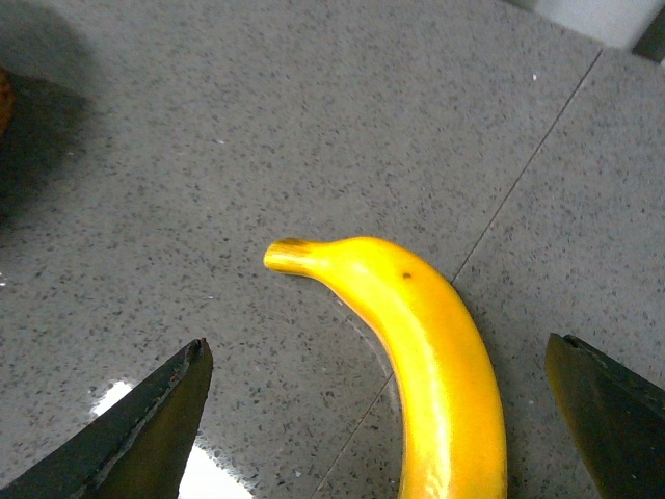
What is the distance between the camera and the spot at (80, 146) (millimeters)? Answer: 250
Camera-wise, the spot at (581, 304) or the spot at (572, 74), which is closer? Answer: spot at (581, 304)
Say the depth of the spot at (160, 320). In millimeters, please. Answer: 203
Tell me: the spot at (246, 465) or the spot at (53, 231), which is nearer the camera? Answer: spot at (246, 465)
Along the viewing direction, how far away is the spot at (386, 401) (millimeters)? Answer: 182
